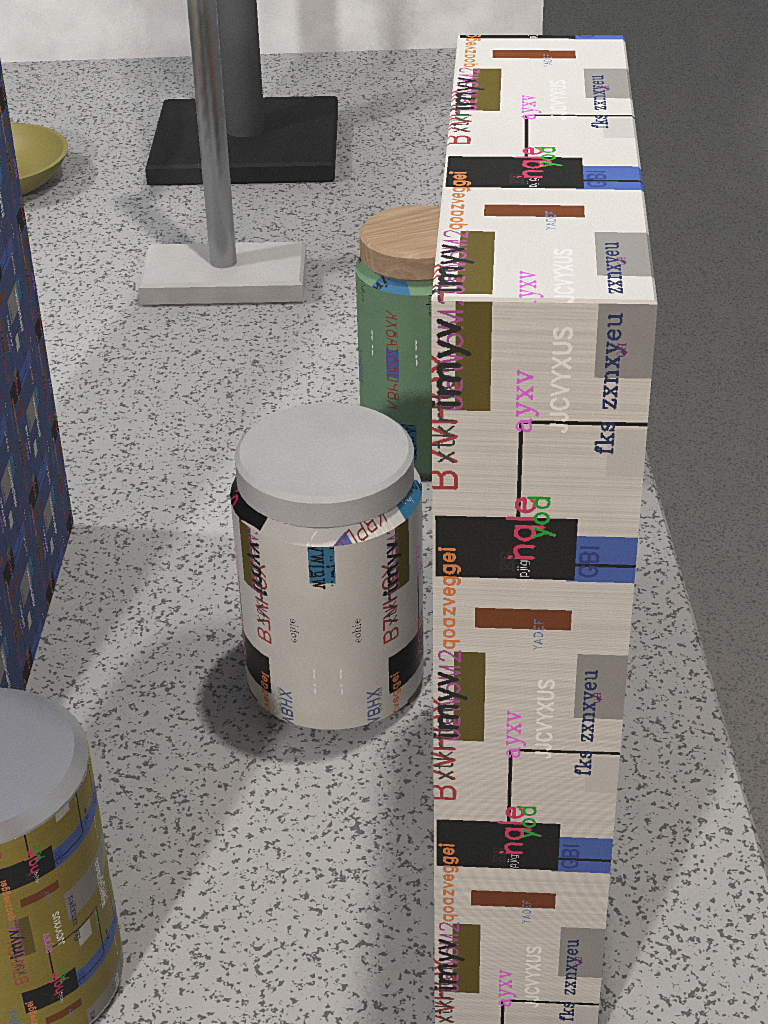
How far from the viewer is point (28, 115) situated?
49.40 inches

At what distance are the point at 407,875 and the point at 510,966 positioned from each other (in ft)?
0.31

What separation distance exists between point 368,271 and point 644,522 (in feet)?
0.59

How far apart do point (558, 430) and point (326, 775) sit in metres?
0.29

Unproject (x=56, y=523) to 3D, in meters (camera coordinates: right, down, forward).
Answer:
(-0.154, 0.005, 0.794)

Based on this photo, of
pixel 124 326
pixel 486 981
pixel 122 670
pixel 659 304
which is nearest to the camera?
pixel 486 981

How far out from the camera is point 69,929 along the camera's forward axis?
0.56 metres

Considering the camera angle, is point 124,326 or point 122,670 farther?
point 124,326

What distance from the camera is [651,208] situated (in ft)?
9.39

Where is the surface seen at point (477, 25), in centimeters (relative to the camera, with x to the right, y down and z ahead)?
(7.4, -38.6, 134.0)

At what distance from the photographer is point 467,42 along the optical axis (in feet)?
1.82

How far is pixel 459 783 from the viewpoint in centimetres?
50.9

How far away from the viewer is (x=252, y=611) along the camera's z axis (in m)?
0.68

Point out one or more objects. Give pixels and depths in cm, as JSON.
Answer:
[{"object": "jar", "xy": [329, 564], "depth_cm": 65.0}]

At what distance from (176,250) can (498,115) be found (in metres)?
0.56

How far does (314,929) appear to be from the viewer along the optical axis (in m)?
0.62

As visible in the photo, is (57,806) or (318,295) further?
(318,295)

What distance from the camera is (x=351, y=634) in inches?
26.45
